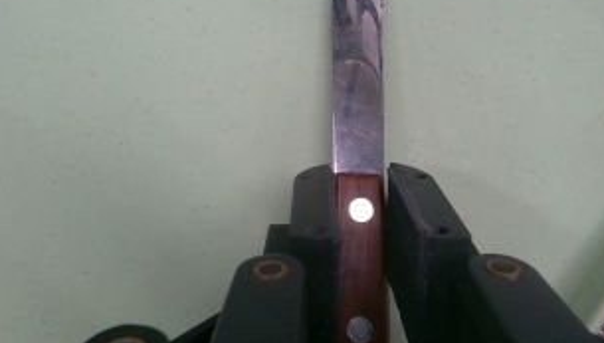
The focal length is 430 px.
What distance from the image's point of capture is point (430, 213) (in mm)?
80

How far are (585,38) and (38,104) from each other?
0.166m

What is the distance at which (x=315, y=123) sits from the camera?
0.412 ft

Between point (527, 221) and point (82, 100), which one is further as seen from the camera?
point (82, 100)

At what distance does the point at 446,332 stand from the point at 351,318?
19mm

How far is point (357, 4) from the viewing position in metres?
0.109

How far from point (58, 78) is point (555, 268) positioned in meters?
0.155

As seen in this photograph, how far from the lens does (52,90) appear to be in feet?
0.446

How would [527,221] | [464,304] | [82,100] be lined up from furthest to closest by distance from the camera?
[82,100]
[527,221]
[464,304]

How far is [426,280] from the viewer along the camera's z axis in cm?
7.4

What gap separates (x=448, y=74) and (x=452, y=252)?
0.228 feet

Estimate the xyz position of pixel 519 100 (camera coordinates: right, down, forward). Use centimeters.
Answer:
(6.3, -2.1, 12.1)

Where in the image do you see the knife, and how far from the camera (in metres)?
[357, 88], 0.100 metres

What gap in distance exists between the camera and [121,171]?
12.8 centimetres

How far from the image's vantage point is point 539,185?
0.379 ft

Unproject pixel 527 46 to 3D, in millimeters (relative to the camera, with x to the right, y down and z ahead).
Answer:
(67, -37, 125)

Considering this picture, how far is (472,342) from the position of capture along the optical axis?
0.219ft
